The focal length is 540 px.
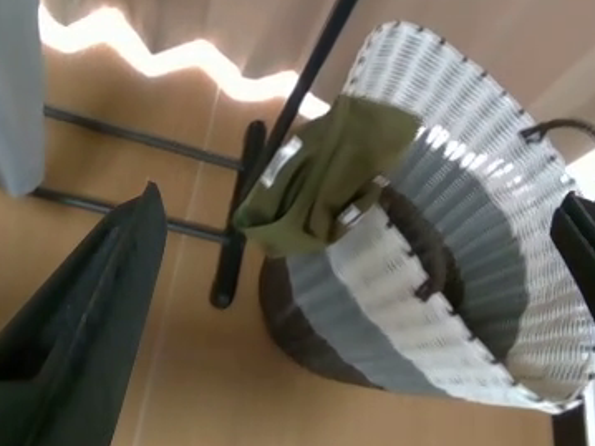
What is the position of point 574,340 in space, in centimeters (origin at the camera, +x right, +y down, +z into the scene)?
(34.5, 14.6, 64.1)

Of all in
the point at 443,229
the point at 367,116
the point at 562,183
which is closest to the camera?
the point at 367,116

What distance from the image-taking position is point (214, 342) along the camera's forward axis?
902mm

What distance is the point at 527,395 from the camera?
1.818 ft

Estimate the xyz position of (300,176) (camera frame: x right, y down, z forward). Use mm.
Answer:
(6, -47, 558)

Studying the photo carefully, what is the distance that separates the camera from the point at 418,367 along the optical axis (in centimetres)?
67.0

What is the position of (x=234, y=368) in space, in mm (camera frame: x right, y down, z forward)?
(-101, 244, 895)

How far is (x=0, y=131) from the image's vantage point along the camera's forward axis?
559mm

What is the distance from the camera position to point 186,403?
854 mm

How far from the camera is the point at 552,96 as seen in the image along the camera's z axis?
1048 mm

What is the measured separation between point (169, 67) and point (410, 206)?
0.528 metres

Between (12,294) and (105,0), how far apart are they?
0.532 meters

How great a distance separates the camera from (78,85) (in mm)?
976

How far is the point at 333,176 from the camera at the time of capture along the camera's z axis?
20.92 inches

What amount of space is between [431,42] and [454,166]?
0.211m

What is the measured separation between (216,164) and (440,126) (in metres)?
0.412

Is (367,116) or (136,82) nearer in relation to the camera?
(367,116)

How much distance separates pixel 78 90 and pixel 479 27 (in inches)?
28.12

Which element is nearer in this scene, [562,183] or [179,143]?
[562,183]

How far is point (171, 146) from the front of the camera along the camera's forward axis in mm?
984

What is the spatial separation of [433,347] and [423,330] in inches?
1.11

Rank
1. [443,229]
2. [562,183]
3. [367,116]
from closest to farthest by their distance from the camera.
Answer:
[367,116], [562,183], [443,229]

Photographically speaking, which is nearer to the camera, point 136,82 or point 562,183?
point 562,183
